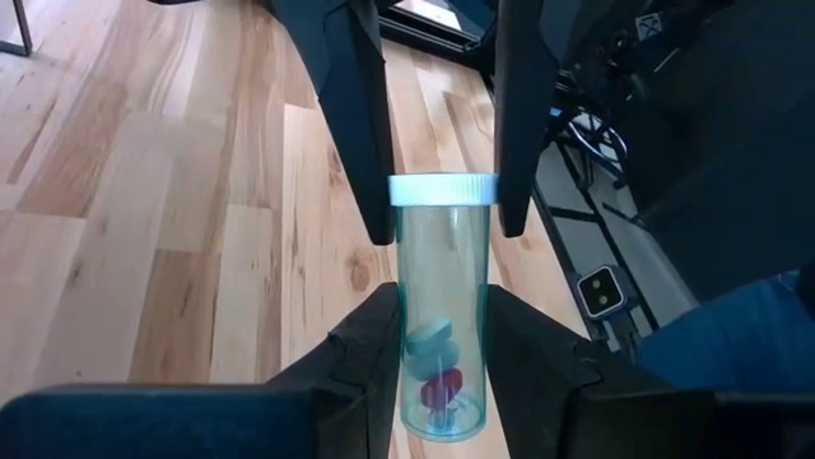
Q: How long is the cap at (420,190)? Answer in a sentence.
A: I'd put the cap at (420,190) at 2.5 cm.
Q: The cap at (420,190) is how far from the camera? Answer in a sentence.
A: That's 9.1 cm.
